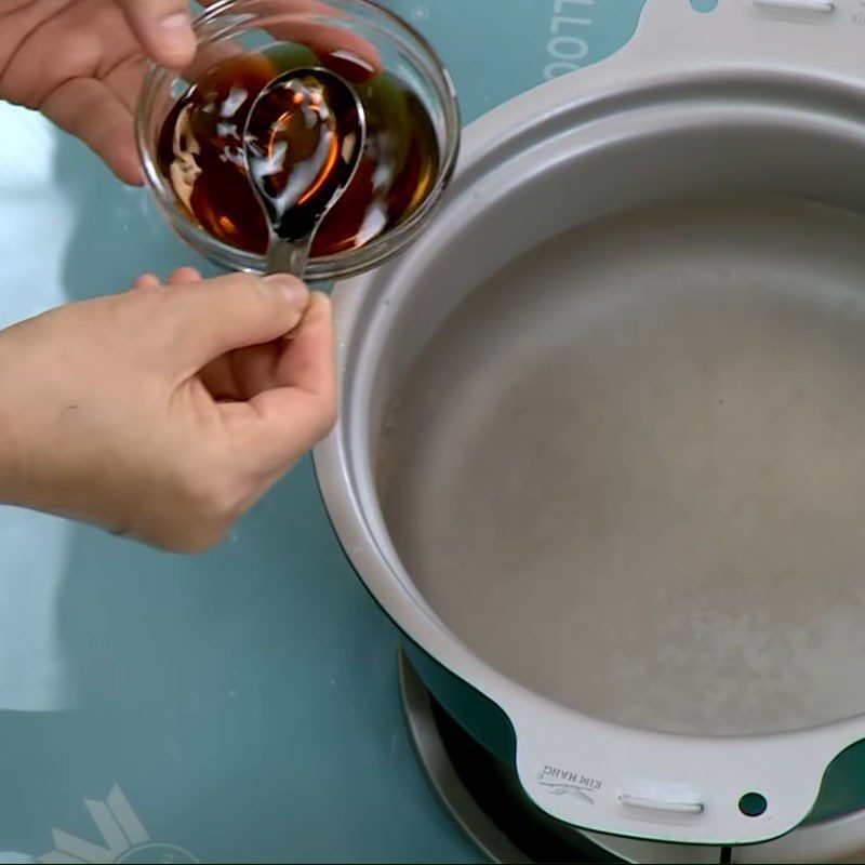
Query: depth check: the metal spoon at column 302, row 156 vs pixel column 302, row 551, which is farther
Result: Pixel column 302, row 551.
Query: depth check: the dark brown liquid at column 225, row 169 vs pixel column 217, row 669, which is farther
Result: Pixel column 217, row 669.
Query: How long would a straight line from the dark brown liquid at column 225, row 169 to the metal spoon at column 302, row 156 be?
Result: Approx. 2.2 centimeters.
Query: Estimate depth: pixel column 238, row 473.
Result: Approx. 48.3 centimeters.
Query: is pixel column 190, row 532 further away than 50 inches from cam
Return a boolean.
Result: False
